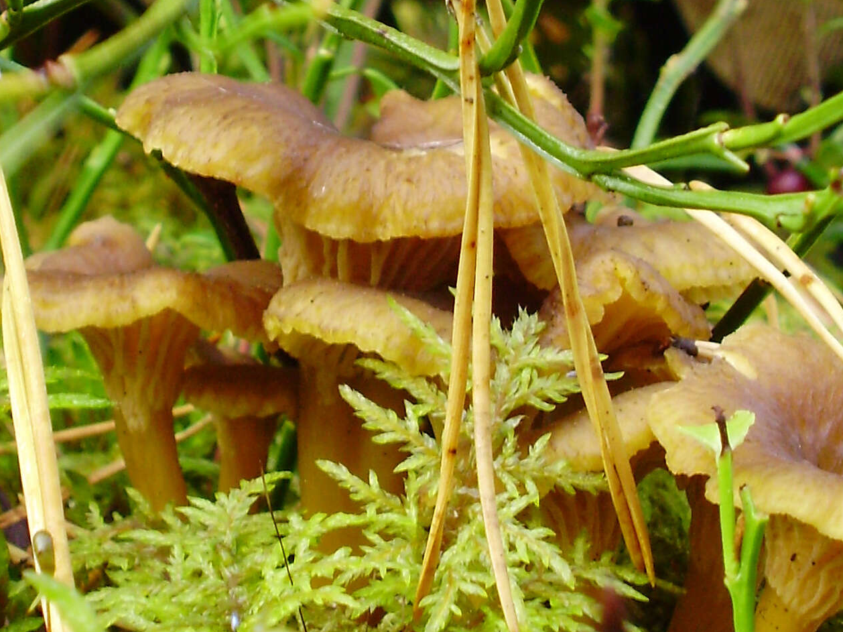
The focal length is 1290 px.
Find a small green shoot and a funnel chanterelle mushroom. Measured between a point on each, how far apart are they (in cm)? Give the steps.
Small green shoot: at (742, 555), depth ~ 9.7 cm
Funnel chanterelle mushroom: at (348, 175), depth ~ 11.8 cm
Gap across the image ~ 4.4 cm
Depth gap = 11.8 - 9.7 = 2.1 cm
Straight-line distance = sqrt(gap across the image**2 + depth gap**2) = sqrt(4.4**2 + 2.1**2) = 4.9 cm
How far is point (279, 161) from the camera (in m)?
0.12
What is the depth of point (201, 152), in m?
0.12
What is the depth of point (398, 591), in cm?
11.5
